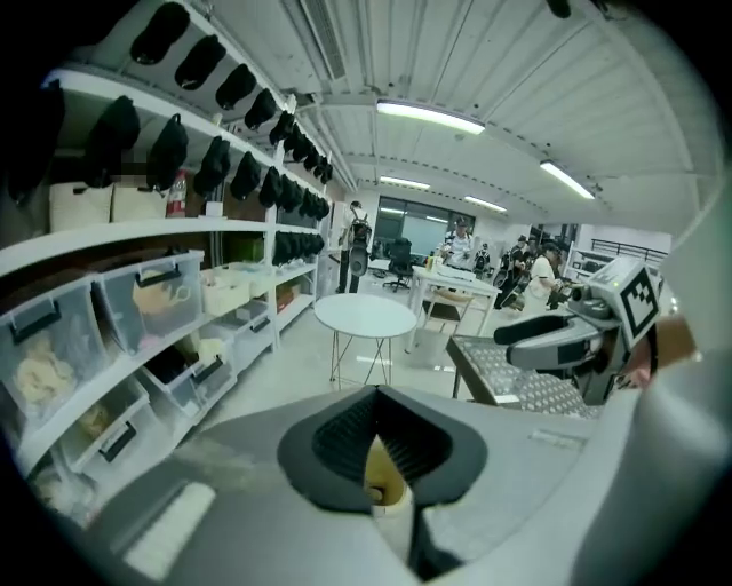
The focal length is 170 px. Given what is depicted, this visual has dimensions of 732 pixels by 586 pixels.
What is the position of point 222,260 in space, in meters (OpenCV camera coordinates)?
(-1.297, -0.330, 1.226)

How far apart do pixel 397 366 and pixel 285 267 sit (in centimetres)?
141.5

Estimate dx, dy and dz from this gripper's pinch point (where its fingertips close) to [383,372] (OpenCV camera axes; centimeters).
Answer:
(10.3, 55.9, 123.2)

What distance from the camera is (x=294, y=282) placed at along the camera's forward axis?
2.088 m

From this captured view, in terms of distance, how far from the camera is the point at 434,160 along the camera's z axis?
2819 millimetres

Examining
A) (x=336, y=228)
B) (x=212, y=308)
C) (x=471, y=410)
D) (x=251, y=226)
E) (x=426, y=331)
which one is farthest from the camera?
(x=336, y=228)

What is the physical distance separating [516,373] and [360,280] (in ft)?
12.094

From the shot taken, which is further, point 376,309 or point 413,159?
point 413,159

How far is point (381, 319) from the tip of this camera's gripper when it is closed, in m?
0.658

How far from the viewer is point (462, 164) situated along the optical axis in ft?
8.611

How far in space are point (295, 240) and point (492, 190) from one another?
14.644 feet

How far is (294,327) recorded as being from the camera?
5.761ft

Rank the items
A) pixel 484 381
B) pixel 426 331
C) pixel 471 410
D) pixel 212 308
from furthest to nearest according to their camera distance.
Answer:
pixel 426 331
pixel 212 308
pixel 484 381
pixel 471 410

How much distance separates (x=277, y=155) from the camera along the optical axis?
2.854 ft

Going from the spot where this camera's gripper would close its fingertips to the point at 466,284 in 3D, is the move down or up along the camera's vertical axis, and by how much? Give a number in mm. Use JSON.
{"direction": "up", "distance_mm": 170}

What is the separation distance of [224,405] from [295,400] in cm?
45.8

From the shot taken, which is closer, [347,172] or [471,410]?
[471,410]

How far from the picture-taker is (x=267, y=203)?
920mm

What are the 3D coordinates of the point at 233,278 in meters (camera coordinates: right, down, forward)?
(-0.712, -0.100, 0.762)

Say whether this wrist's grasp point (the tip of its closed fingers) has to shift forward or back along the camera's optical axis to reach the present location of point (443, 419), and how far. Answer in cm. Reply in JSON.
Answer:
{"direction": "back", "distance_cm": 4.8}

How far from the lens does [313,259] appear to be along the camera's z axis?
6.833ft

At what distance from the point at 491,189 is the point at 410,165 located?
78.89 inches

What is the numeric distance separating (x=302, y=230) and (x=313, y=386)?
1384mm

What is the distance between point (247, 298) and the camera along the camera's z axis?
81.8 cm

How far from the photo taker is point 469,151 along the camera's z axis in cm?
215.0

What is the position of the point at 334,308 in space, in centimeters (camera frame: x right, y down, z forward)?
(-17.1, 5.2, 81.6)

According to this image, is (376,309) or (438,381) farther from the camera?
(438,381)
